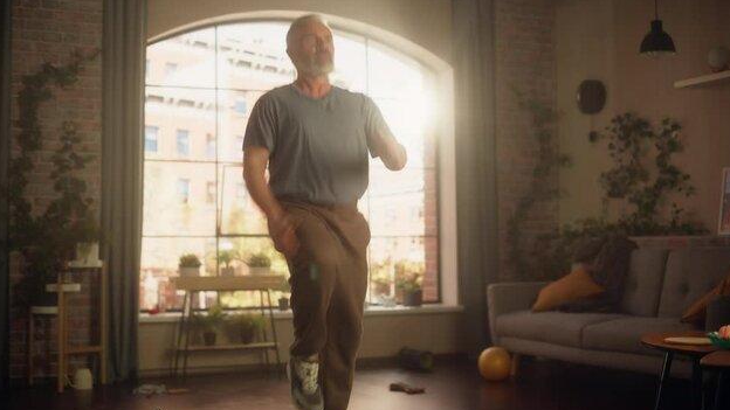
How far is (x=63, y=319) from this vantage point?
6.09 m

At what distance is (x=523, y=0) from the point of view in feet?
25.9

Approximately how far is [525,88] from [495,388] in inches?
122

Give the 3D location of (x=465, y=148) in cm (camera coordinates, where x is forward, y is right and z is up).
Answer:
(763, 84, 47)

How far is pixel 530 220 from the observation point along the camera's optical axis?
7.89 m

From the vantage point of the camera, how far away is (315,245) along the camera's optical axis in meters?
2.73

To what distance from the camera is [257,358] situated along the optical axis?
6.99m

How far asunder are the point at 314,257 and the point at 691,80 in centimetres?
456

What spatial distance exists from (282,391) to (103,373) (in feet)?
4.58

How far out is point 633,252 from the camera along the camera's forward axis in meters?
6.26

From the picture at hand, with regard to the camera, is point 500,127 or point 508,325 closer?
point 508,325

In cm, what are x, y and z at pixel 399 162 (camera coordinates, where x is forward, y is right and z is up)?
(302, 11, 14)

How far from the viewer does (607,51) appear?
7.38 metres

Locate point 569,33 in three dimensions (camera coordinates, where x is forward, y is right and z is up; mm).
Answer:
(7864, 1761, 1484)

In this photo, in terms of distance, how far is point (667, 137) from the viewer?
6845 millimetres

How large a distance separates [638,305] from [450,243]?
6.92 ft

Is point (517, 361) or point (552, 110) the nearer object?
point (517, 361)

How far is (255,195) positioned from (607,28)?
17.5ft

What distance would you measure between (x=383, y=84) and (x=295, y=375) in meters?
5.29

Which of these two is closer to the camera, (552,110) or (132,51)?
(132,51)

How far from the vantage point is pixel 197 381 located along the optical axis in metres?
6.43
